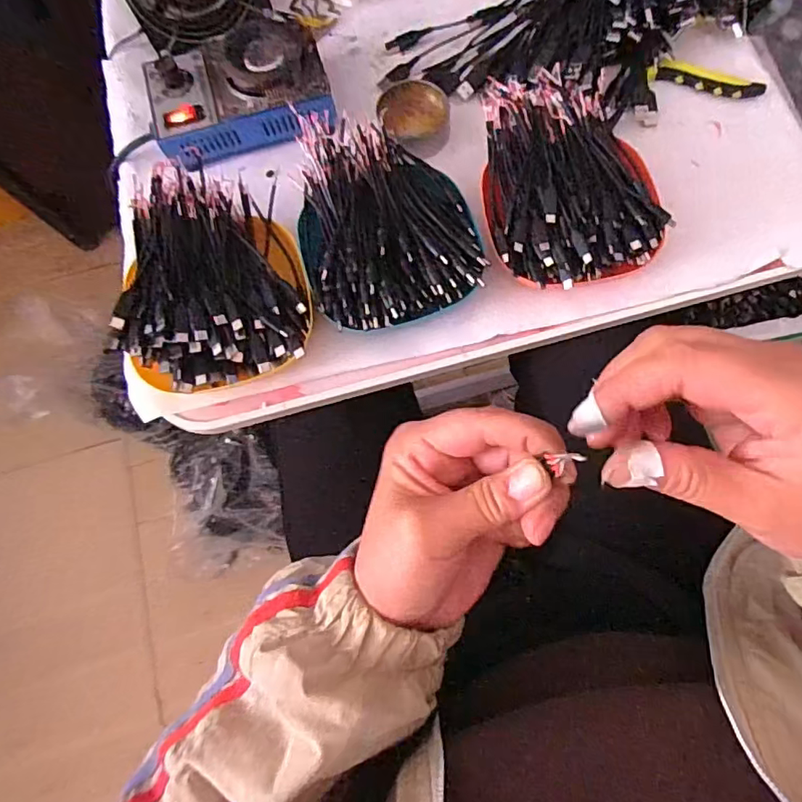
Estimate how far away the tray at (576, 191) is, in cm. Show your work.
Endpoints: (556, 70), (556, 286)
Real size ≈ 17.3 cm
Apparent size = 286 - 70 = 216 px
Focal length ≈ 550 px
Distance from the camera = focal length × real size / apparent size = 550 × 17.3 / 216 = 44.1 cm
